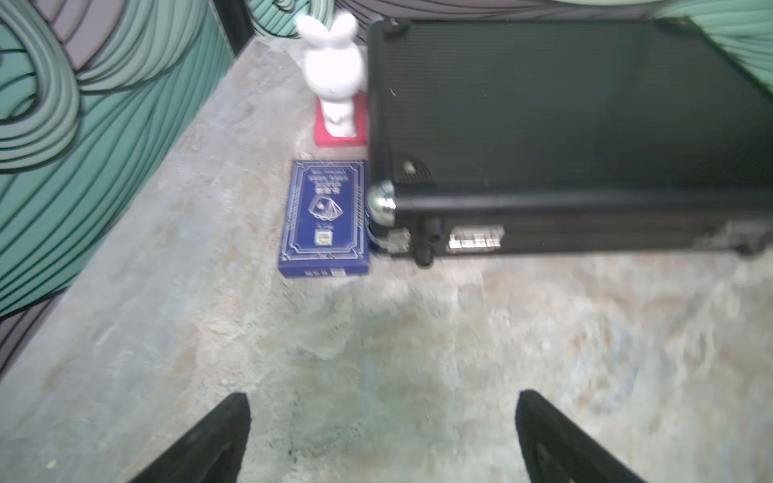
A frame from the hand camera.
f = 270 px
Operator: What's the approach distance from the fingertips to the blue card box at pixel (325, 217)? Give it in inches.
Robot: 4.9
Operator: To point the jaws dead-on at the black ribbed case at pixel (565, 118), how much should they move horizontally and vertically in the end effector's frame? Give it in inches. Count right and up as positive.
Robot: (4.7, 3.1)
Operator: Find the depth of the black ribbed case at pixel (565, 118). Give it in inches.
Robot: 7.0
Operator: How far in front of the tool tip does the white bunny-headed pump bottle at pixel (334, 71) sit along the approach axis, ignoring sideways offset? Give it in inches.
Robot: 6.4
